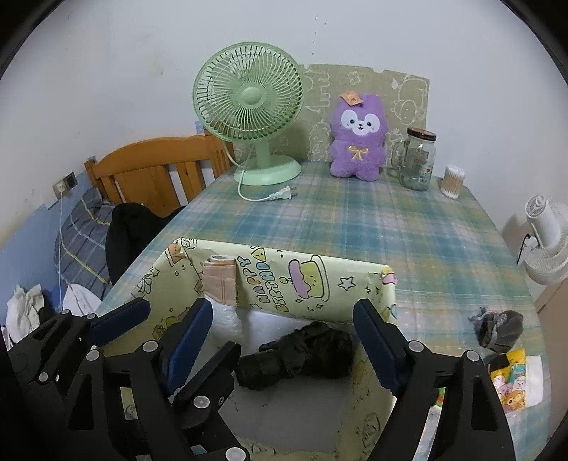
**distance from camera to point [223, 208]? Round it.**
17 in.

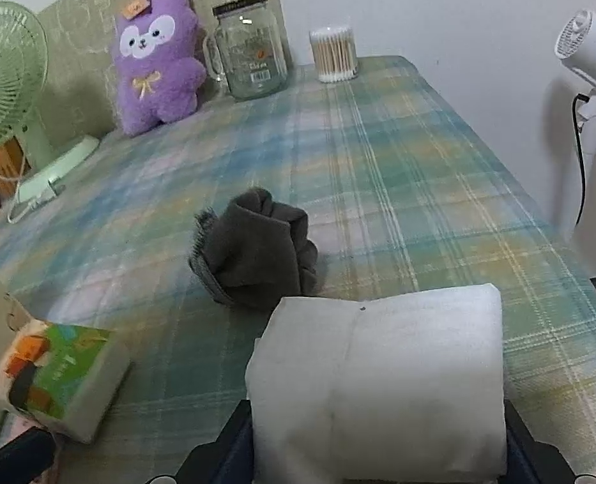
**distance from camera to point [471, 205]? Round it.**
8 in.

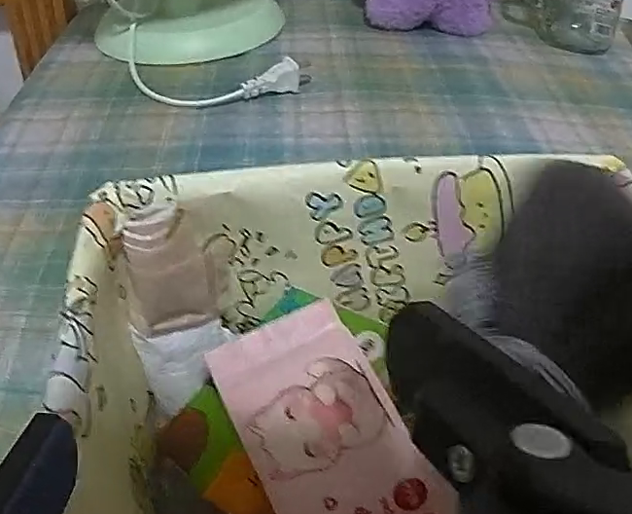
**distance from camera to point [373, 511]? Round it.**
5 in.

